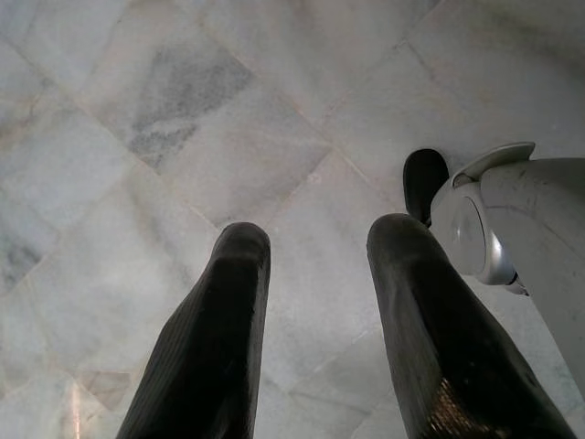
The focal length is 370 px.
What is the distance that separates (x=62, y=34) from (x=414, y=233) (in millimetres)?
809

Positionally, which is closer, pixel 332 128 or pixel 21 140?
pixel 332 128

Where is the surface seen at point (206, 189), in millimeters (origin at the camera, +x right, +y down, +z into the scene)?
(-158, -53, 665)

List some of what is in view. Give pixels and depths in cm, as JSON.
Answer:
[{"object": "floor tiles", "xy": [184, 110], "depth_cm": 65.2}]

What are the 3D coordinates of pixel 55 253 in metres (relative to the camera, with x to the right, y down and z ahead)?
(-0.474, 0.067, 0.735)

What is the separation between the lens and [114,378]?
2.470ft

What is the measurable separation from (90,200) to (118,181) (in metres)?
0.072

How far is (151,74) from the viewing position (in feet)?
2.143

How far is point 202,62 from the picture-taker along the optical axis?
2.086 feet

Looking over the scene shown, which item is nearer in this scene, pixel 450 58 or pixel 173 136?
pixel 450 58

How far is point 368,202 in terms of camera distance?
24.55 inches

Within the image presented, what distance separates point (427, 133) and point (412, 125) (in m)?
0.026

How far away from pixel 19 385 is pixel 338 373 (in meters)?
0.680

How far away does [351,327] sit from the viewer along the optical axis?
2.150 feet

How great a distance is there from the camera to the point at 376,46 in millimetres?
588

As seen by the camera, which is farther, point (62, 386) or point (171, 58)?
point (62, 386)

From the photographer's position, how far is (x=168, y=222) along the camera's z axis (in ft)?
2.248

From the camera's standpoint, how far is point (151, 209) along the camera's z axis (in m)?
0.688
